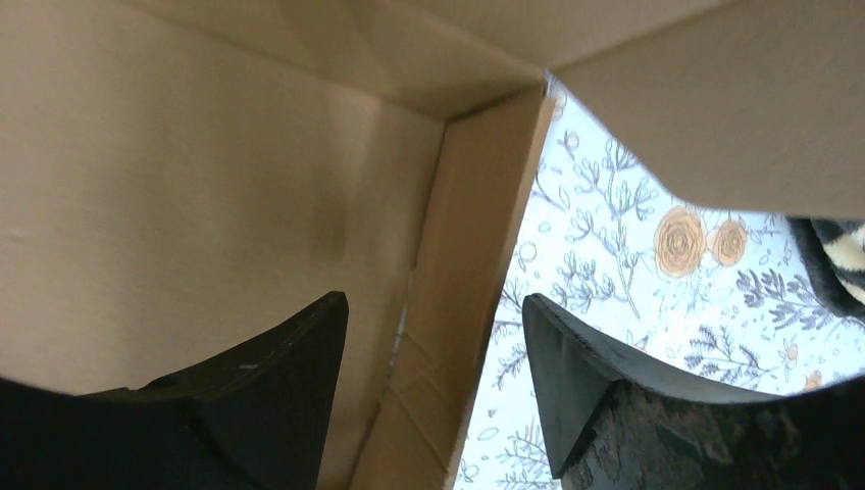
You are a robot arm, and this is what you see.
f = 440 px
Give me the side offset to the box at x=268, y=152, measured from the fingertips.
Answer: left 5.8 cm
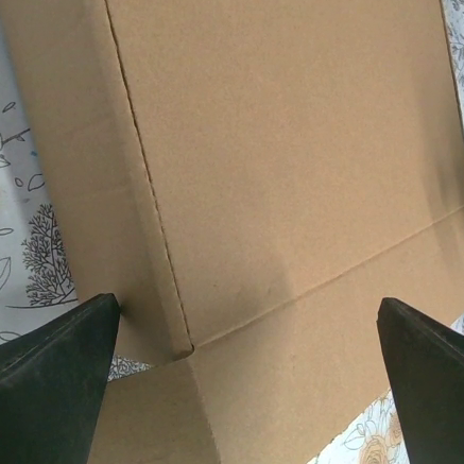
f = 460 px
Give me the side offset to the cardboard at x=243, y=110, measured from the fingertips.
Answer: left 0.3 cm
